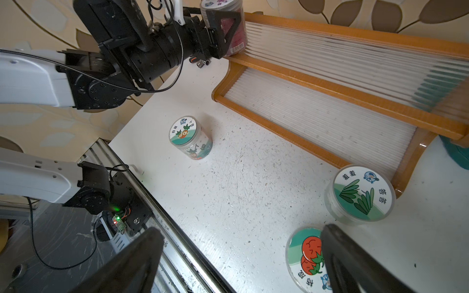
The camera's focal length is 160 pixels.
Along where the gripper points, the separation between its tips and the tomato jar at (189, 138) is 29.3 cm.
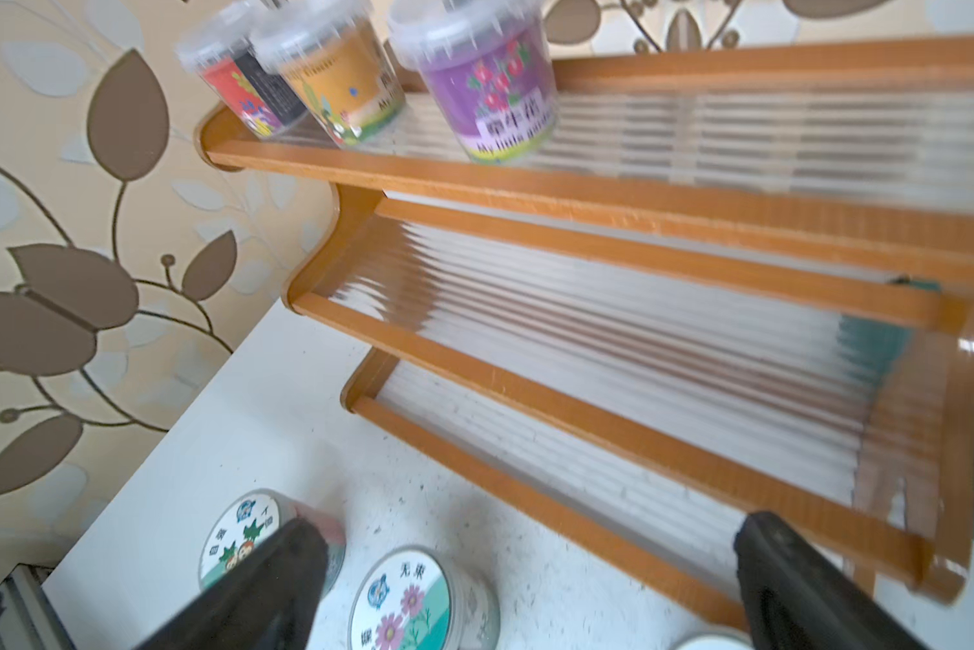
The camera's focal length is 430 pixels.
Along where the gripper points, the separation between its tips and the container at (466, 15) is 12.7 cm.
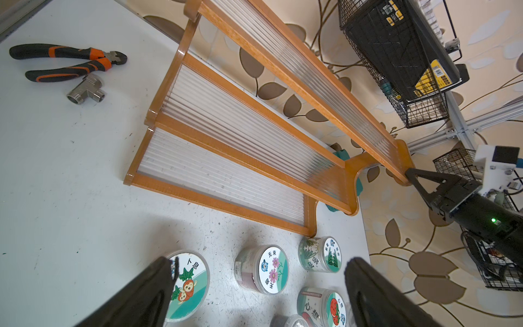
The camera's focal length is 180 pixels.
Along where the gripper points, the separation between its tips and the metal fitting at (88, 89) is 28.4 cm.
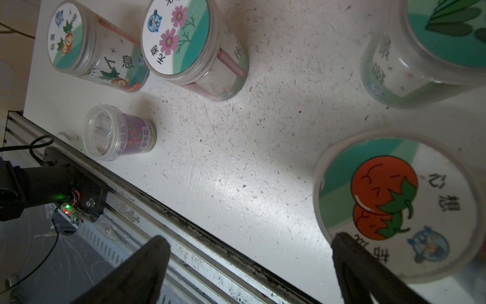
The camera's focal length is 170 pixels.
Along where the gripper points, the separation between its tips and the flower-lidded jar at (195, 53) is 10.2 cm.
